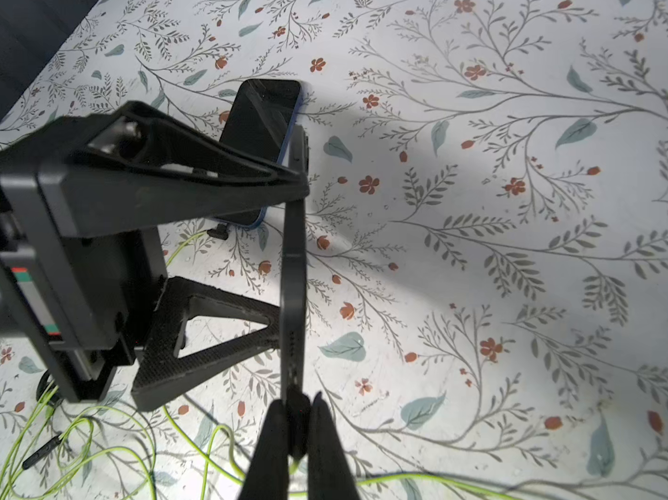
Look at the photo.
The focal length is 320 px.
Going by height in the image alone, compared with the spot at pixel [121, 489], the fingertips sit higher.
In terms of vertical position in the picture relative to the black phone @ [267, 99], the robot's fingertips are further down.
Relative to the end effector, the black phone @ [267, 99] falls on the left.
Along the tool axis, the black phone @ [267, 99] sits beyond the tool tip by 27.5cm.
